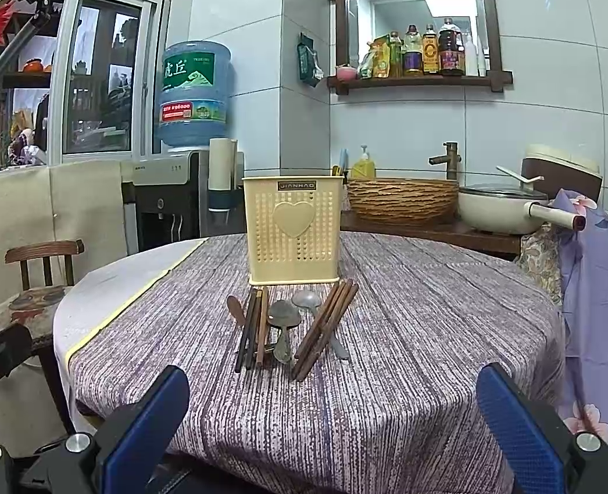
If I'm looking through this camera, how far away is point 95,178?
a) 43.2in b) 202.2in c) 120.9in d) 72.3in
a)

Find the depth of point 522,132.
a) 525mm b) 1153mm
b)

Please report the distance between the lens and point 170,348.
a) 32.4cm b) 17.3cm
a)

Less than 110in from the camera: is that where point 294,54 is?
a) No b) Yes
b)

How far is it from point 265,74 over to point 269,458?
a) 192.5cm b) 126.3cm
b)

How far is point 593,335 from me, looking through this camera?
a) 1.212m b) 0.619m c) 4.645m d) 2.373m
b)

